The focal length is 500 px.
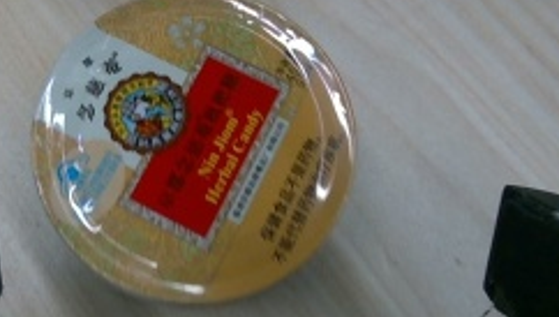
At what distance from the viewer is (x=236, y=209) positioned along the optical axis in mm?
108

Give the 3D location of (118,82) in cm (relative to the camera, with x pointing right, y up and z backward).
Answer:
(-3.7, 1.7, -11.0)

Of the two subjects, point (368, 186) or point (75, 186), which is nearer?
point (75, 186)

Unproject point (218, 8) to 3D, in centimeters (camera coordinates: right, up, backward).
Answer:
(-1.5, 3.5, -11.8)

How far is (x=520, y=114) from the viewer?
14.8 centimetres

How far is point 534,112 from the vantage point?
0.488 feet

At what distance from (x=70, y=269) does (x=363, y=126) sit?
3.32 inches

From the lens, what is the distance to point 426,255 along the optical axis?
13.3cm

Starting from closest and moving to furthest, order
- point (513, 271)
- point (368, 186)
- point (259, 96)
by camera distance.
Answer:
point (513, 271), point (259, 96), point (368, 186)

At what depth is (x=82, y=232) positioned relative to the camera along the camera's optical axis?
0.103 meters

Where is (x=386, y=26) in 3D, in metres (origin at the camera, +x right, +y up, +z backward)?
(0.029, 0.037, -0.148)

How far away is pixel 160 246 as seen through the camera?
0.342 feet

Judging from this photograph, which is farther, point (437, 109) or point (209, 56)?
point (437, 109)

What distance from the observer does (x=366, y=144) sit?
0.452ft

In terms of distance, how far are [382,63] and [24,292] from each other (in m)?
0.111

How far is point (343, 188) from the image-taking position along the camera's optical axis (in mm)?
115

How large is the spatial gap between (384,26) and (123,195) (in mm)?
88

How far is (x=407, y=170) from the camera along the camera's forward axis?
13.8 cm

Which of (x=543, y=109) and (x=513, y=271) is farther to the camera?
(x=543, y=109)

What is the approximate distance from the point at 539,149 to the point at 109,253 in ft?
0.377

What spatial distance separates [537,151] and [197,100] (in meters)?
0.093

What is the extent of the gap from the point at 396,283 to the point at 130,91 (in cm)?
8.0

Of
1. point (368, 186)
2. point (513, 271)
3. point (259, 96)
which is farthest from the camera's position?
point (368, 186)
